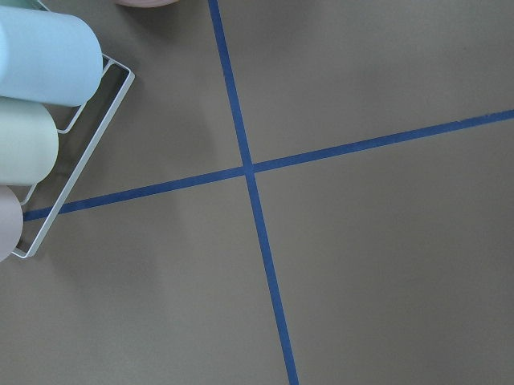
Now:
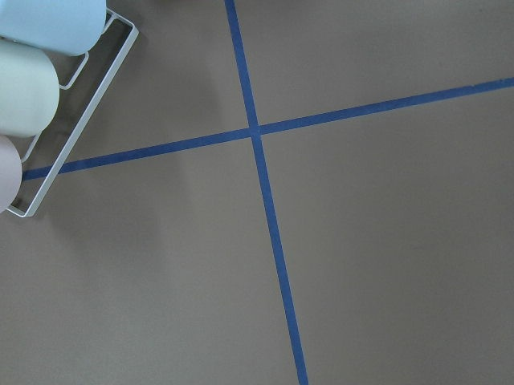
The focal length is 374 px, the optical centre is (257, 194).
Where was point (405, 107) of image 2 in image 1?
[394, 143]
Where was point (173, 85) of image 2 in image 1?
[168, 126]
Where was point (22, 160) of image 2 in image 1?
[22, 203]
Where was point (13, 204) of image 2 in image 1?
[16, 246]
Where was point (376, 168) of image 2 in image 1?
[367, 203]
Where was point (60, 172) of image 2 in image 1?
[60, 213]
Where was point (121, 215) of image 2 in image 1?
[120, 253]
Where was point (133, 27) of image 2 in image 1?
[129, 72]
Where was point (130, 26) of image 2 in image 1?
[126, 71]
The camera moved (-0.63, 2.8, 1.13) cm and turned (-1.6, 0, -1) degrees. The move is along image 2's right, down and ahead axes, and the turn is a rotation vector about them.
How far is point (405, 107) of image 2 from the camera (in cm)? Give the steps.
In image 1: (394, 143)
Lens distortion: small
Corrected for the turn = (394, 143) rotated by (1.6, 0, 1) degrees = (396, 135)
Disparity in y = 135 - 107 = 28 px
Pixels from centre = 135 - 194 = -59 px
Depth = (focal length * move down - pixels from centre * move ahead) / disparity = (374 * 2.8 - (-59) * 1.13) / 28 = (1047.2 - (-66.67)) / 28 = 1113.87 / 28 = 39.8 cm
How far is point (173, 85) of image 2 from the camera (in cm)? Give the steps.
In image 1: (168, 126)
Lens distortion: small
Corrected for the turn = (168, 126) rotated by (1.6, 0, 1) degrees = (169, 114)
Disparity in y = 114 - 85 = 29 px
Pixels from centre = 114 - 194 = -80 px
Depth = (focal length * move down - pixels from centre * move ahead) / disparity = (374 * 2.8 - (-80) * 1.13) / 29 = (1047.2 - (-90.4)) / 29 = 1137.6 / 29 = 39.2 cm
